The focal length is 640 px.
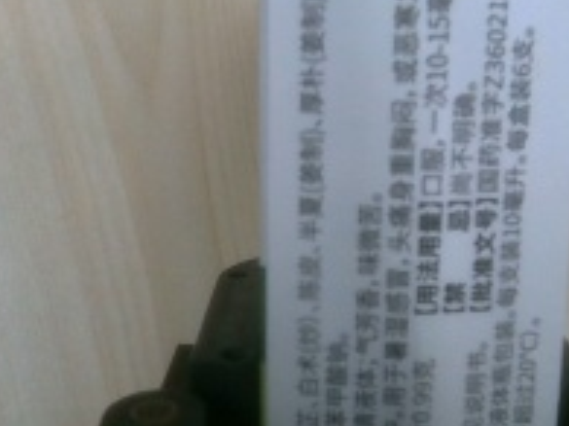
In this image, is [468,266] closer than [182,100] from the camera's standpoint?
Yes

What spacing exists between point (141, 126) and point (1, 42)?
0.039 meters

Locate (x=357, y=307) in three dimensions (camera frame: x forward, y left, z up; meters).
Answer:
(0.063, -0.007, -0.010)

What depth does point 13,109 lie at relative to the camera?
0.164 metres

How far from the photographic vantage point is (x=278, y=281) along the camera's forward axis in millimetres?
63

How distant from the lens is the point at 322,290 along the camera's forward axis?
6.3 centimetres

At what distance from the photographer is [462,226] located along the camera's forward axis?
0.206ft

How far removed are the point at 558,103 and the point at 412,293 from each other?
2.3cm

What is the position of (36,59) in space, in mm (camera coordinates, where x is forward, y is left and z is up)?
(163, 62, 38)

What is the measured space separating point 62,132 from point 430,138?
127mm

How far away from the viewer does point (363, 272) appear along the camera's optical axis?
0.206ft

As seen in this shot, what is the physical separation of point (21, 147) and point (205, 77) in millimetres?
50

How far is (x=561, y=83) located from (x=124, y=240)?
13.1cm

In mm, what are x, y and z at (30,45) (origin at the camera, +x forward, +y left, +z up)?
(162, 63, 41)

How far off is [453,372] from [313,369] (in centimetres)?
1.5

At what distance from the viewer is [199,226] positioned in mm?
171

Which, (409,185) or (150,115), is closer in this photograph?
(409,185)

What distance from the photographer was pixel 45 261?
0.170 meters

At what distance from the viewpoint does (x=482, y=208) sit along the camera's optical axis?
63 mm

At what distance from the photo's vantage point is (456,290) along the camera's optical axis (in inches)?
2.52

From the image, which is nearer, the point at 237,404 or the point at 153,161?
the point at 237,404
